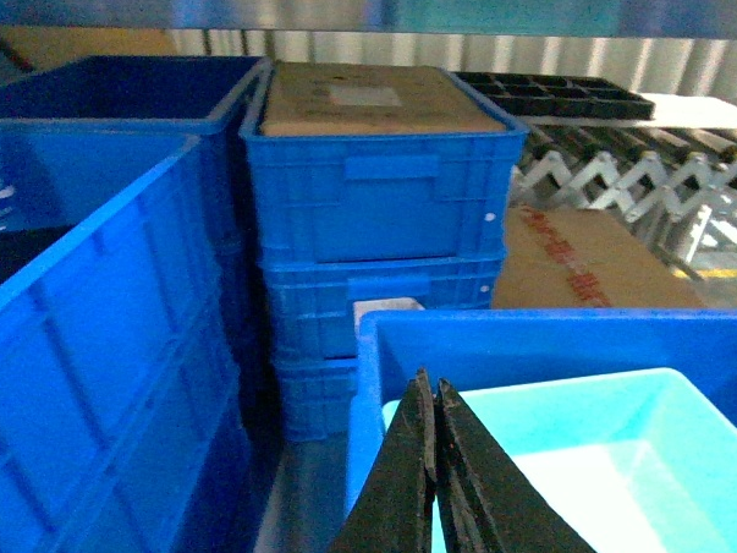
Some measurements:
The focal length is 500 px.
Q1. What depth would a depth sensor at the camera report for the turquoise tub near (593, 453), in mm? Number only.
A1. 539

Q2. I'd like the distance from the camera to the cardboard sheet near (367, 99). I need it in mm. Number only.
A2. 709

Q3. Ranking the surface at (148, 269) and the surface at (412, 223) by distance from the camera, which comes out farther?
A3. surface at (412, 223)

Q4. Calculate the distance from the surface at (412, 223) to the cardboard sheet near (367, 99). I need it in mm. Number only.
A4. 220

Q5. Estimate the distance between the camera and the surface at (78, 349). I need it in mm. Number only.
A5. 341

